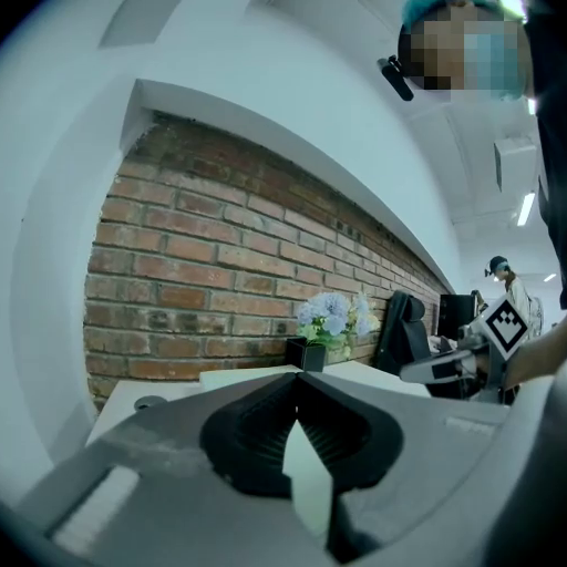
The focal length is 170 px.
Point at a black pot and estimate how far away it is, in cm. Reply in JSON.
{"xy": [308, 354], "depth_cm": 42.1}
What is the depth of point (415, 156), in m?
1.009
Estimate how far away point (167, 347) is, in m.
0.315
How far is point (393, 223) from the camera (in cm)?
71.2
